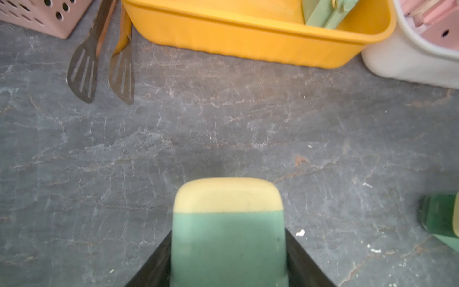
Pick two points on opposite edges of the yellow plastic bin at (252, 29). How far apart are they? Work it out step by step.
Real size ≈ 30.8 cm
Edges: (141, 34), (390, 34)
Apparent size = 390 − 141 = 249 px
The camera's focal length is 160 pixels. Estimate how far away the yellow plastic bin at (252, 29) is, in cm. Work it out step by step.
Depth = focal length × real size ÷ apparent size = 160 × 30.8 ÷ 249 = 19.8 cm
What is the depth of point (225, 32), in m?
0.189
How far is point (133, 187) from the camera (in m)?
0.182
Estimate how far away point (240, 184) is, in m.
0.078
